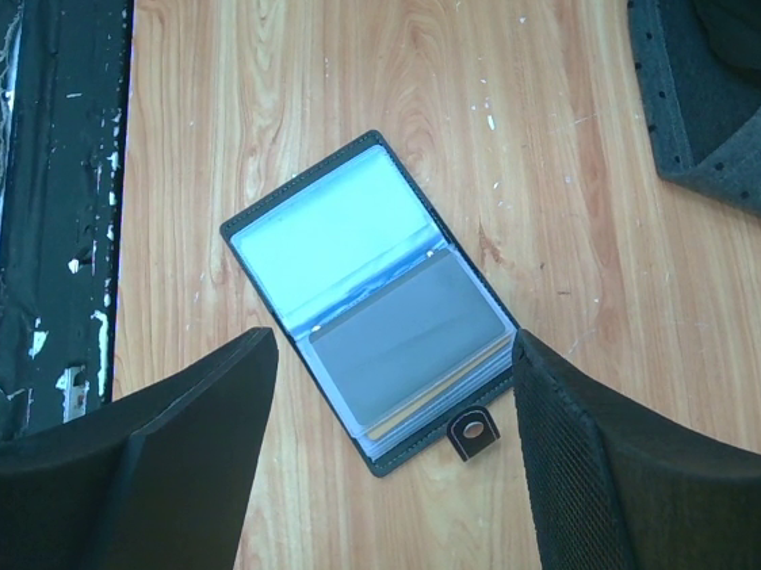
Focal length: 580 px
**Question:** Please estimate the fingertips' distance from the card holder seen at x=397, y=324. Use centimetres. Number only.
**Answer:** 14.2

